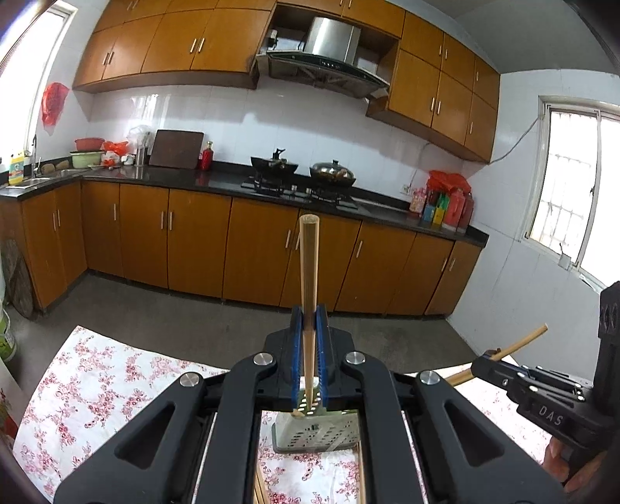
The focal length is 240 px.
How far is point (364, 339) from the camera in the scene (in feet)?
4.905

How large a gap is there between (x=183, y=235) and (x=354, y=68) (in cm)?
142.8

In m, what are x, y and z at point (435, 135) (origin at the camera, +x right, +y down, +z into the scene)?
(0.982, -0.909, 1.512)

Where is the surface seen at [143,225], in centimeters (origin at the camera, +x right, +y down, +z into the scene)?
(-100.3, -15.8, 118.5)

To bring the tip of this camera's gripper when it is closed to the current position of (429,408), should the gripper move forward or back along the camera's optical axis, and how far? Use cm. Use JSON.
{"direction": "back", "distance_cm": 8.0}

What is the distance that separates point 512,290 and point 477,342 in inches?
20.68

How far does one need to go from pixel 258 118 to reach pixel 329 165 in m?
0.680

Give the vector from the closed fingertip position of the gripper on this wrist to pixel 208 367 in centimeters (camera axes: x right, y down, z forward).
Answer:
(-18.1, 17.2, 23.5)

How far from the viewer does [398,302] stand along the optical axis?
1.688 m

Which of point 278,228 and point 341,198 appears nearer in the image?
point 278,228

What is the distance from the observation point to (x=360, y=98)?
157.6 centimetres

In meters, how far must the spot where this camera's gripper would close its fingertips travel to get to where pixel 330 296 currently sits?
1.474

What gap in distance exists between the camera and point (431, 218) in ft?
6.081

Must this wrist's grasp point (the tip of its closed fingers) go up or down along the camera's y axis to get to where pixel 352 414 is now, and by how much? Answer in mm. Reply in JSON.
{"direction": "down", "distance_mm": 137}

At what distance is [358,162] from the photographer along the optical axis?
1799 millimetres

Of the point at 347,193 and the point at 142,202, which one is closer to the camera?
the point at 142,202

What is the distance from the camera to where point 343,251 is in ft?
4.745

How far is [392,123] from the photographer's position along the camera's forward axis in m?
1.618

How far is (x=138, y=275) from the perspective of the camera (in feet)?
4.288

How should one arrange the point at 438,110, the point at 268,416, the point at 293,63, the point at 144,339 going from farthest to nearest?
the point at 438,110 → the point at 293,63 → the point at 144,339 → the point at 268,416

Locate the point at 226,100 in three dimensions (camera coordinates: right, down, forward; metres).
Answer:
(-0.626, -1.145, 1.463)

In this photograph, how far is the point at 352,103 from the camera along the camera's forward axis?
160.5 cm

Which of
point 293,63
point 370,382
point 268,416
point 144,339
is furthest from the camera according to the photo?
point 293,63

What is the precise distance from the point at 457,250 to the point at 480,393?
1419mm

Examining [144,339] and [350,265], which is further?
[350,265]

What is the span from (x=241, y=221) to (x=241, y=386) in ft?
4.228

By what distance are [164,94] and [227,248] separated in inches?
55.66
